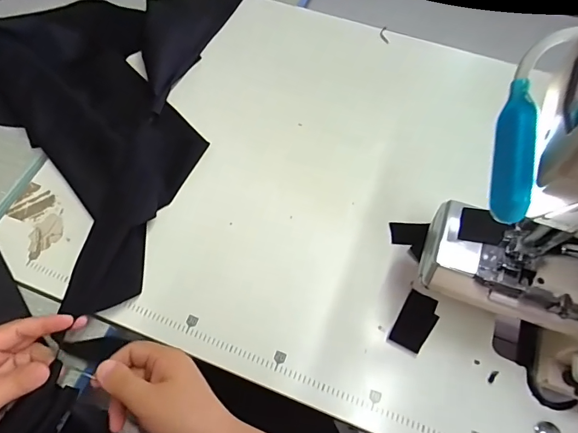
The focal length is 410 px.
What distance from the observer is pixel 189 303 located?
1.521 ft

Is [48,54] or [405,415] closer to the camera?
[405,415]

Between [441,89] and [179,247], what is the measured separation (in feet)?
1.327

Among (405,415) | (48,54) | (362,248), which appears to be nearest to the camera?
(405,415)

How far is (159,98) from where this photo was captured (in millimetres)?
545

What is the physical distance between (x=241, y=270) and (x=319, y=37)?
1.347 feet

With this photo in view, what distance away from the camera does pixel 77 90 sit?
1.845ft

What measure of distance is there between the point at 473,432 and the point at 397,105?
412 millimetres

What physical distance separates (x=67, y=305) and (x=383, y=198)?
1.177 feet

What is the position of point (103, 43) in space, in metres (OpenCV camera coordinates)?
(-0.279, -0.260, 0.617)

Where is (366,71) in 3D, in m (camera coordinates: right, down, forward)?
(0.118, -0.222, 0.631)

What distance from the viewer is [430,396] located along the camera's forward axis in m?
0.404

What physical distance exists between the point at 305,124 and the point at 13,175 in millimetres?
381

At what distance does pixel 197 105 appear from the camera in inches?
22.07

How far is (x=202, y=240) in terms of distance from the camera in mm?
490

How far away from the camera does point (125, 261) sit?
0.430 meters

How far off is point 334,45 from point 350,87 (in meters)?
0.085

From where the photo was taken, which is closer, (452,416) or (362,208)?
(452,416)

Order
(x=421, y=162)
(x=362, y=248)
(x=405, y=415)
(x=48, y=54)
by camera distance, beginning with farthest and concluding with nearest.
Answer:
(x=48, y=54), (x=421, y=162), (x=362, y=248), (x=405, y=415)

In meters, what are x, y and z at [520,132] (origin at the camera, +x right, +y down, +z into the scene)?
(0.134, -0.049, 0.240)

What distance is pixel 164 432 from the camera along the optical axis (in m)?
0.332

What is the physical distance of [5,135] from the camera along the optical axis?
55.1 centimetres

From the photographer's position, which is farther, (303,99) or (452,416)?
(303,99)
